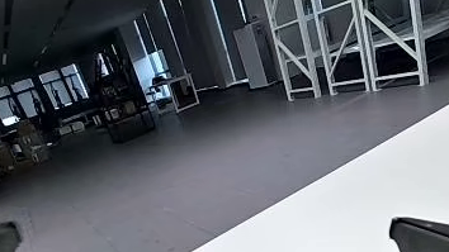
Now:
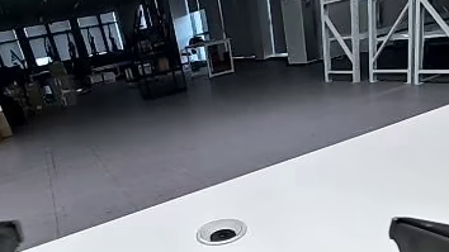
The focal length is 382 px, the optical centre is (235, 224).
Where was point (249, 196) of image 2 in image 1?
out of view
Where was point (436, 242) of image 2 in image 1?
on the gripper
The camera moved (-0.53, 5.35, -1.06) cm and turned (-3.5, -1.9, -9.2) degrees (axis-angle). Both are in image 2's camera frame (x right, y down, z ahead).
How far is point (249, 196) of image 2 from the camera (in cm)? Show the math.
In image 1: out of view, so can't triangulate
Estimated depth ~ 58.2 cm
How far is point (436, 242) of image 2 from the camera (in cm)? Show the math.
In image 1: it moves with the camera, so can't triangulate
Estimated depth ~ 7.8 cm
